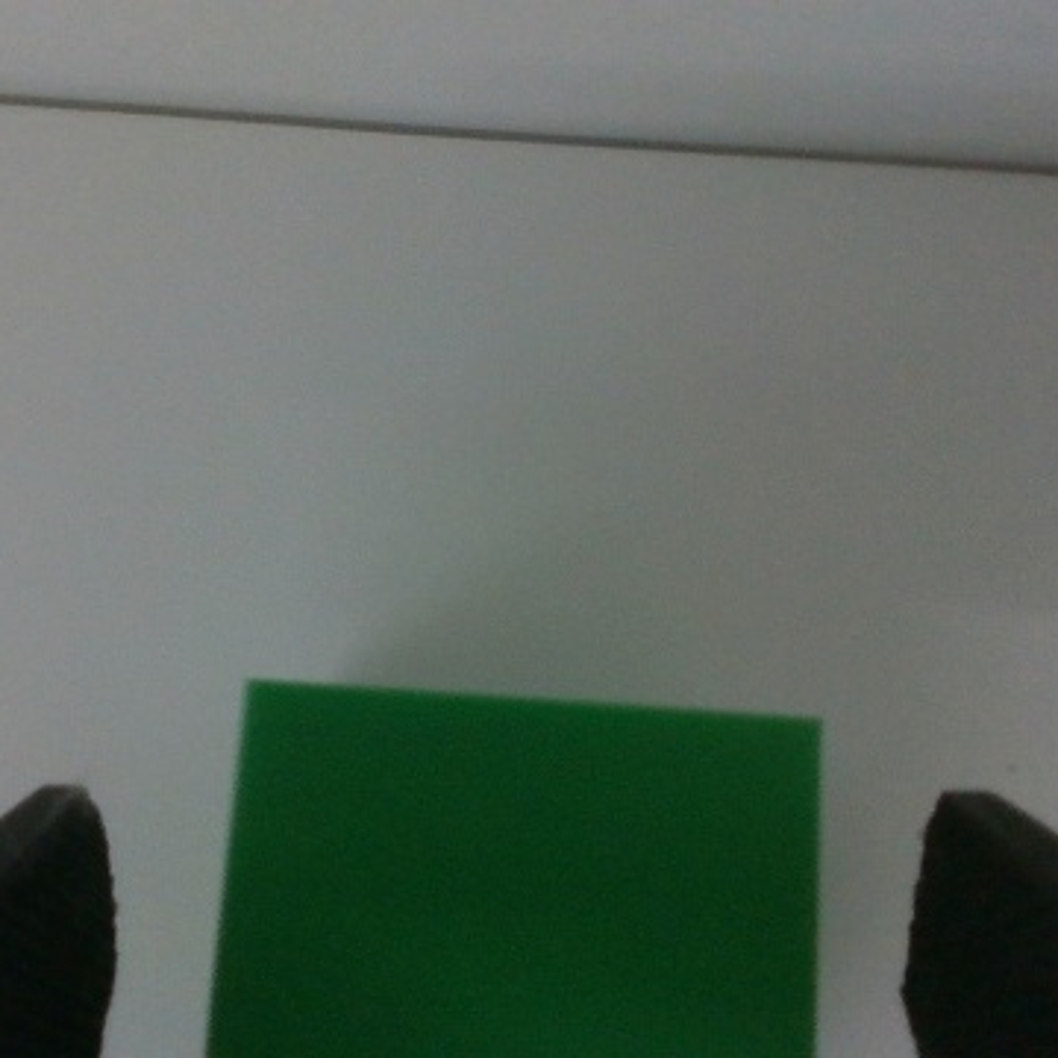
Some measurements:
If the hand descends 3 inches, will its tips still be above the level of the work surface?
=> nope
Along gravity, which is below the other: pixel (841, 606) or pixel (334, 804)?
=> pixel (841, 606)
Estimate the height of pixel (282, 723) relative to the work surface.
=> 1.5 inches
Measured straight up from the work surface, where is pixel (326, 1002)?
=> 1.6 inches
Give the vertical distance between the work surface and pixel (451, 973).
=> 1.6 inches
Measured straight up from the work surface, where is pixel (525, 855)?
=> 1.6 inches
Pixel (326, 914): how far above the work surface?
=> 1.6 inches
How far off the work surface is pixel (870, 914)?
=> 0.0 inches
